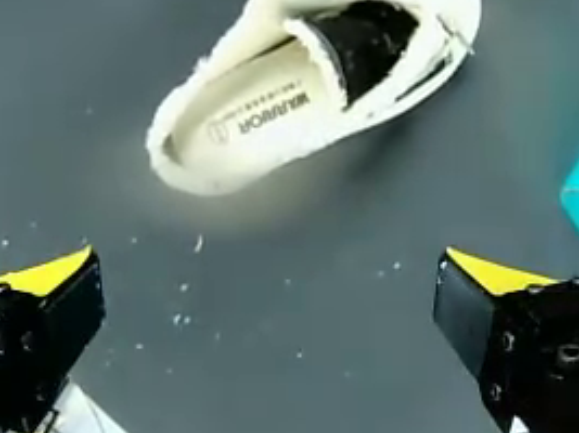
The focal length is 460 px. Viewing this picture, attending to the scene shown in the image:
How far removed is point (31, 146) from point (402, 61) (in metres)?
0.258

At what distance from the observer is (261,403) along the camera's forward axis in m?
0.339

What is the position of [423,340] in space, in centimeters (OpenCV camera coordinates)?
(10.9, 10.7, 35.9)

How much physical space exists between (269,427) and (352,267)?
147mm

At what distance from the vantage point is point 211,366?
329 millimetres

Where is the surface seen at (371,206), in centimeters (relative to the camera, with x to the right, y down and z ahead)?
(6.1, -0.6, 33.8)

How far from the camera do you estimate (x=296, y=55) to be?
0.942 feet

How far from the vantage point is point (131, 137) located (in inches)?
11.88

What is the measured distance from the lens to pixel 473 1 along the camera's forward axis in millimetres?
271

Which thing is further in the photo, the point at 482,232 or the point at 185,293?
the point at 482,232

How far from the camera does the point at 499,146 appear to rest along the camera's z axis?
0.355 meters

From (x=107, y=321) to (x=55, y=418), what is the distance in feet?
2.802

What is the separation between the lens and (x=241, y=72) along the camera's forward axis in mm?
281

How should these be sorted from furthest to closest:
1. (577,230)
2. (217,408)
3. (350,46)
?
(577,230), (217,408), (350,46)

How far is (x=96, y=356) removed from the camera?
0.313 m

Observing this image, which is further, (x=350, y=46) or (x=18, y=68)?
(x=18, y=68)

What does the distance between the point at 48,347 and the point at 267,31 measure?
0.227 m

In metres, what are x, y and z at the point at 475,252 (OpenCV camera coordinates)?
(0.153, 0.036, 0.360)

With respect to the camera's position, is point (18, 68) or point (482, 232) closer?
point (18, 68)

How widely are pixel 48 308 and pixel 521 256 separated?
0.382m

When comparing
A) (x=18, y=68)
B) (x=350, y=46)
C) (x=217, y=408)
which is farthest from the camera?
(x=217, y=408)

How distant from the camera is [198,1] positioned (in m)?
0.299

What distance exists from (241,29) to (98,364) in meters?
0.261
